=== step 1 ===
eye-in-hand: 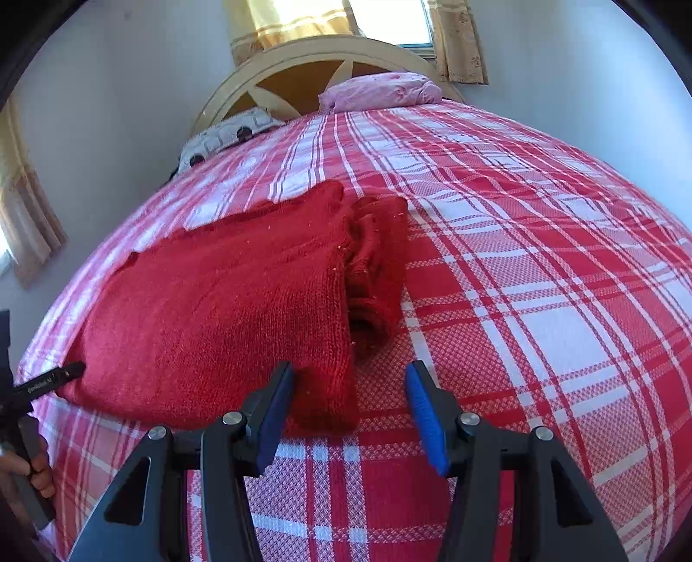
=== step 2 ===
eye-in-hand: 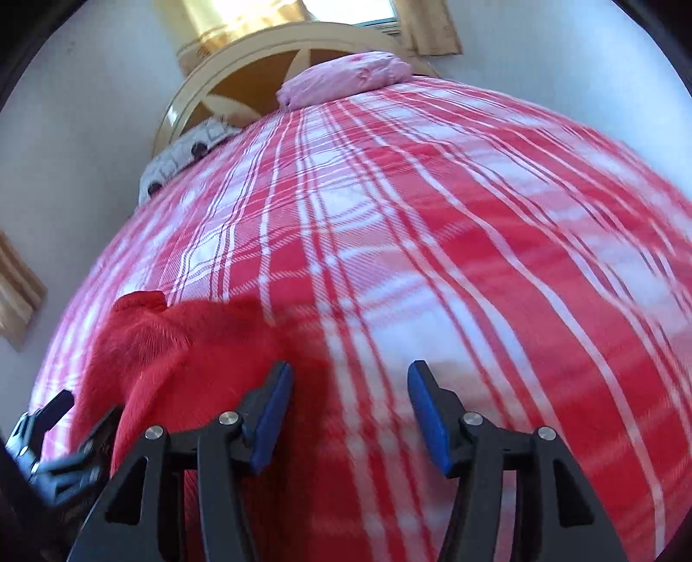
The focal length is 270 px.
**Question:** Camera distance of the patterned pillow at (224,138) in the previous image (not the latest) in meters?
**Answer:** 1.011 meters

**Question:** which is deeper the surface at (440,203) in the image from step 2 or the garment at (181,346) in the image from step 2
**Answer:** The surface at (440,203) in the image from step 2

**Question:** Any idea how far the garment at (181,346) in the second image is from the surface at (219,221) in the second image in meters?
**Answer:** 0.231 meters

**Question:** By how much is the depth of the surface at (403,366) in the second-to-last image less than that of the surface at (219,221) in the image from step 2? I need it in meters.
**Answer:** 0.184 meters

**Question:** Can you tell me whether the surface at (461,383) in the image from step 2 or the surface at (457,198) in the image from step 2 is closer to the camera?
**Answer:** The surface at (461,383) in the image from step 2

